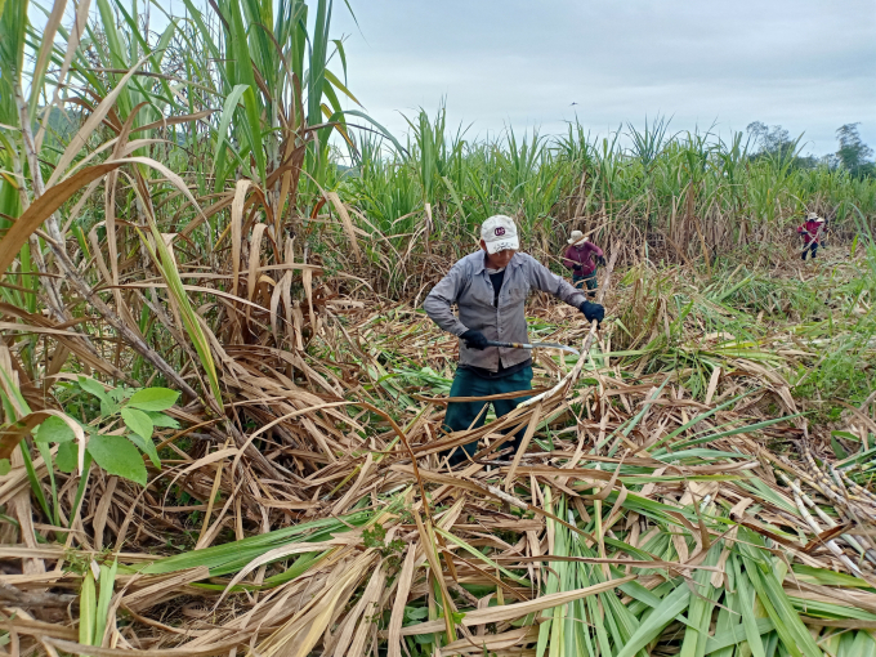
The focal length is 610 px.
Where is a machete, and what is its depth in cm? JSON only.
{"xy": [535, 345], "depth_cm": 311.2}
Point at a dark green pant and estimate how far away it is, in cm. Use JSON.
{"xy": [474, 409], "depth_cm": 328.1}
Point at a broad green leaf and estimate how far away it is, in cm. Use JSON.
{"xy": [117, 457], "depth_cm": 159.4}
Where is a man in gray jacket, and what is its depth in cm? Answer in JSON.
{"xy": [497, 321], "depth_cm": 321.3}
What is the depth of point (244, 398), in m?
2.39
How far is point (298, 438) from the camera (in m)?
2.53
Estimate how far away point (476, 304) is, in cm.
323.8
